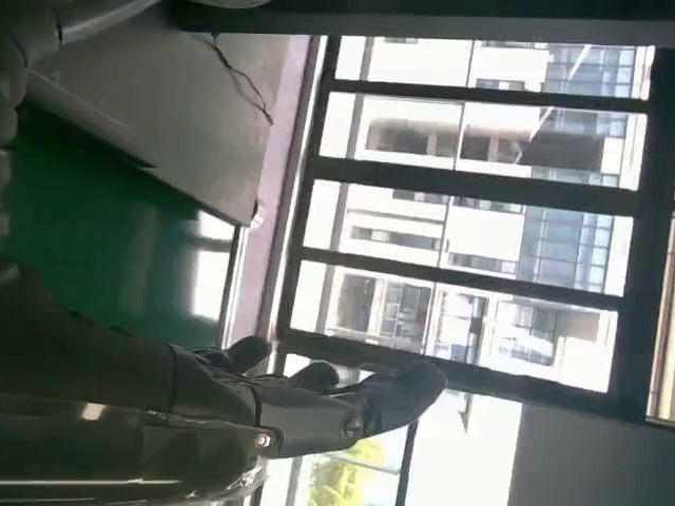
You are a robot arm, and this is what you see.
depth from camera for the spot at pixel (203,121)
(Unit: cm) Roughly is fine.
53 centimetres.
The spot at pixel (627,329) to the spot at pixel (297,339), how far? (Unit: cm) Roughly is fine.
133 centimetres.
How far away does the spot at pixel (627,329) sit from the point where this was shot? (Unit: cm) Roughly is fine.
178 centimetres.
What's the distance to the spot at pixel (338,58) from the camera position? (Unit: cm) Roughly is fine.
222 centimetres.
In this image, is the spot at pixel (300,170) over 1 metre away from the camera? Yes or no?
Yes.
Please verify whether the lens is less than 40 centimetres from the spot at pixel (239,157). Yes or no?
No.
